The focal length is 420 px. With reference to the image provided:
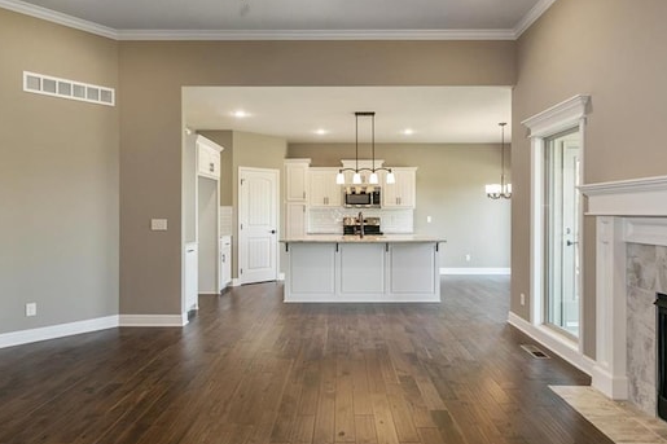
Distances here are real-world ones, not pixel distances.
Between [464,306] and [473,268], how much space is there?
3644 millimetres

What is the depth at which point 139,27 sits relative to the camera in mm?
4873

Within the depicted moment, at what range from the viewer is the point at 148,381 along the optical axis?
3371mm

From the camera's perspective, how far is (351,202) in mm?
9086

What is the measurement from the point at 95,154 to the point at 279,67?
7.55 ft

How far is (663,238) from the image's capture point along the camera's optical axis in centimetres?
256

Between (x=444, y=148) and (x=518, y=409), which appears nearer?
(x=518, y=409)

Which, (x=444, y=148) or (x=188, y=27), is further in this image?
(x=444, y=148)

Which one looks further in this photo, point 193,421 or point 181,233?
point 181,233

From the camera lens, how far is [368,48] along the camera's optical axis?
16.2 feet

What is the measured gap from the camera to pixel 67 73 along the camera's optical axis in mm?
4662

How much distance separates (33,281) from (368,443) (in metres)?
3.93

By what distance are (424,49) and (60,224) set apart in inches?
177

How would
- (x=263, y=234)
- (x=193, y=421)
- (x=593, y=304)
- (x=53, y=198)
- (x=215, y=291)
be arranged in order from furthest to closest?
(x=263, y=234)
(x=215, y=291)
(x=53, y=198)
(x=593, y=304)
(x=193, y=421)

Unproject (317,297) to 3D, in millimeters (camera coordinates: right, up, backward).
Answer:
(-225, -1117, -6335)

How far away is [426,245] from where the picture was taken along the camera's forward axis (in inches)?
246

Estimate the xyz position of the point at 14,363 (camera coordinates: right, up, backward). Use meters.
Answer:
(-2.81, -1.25, -3.83)

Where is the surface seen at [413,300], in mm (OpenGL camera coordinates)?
(1201, -1174, -6289)

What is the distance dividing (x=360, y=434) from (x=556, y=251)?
2946 mm

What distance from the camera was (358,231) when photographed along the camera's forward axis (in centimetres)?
938

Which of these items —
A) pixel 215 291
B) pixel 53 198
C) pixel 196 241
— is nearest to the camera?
pixel 53 198

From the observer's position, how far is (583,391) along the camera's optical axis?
3048 millimetres

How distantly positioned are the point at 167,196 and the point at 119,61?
1.67m
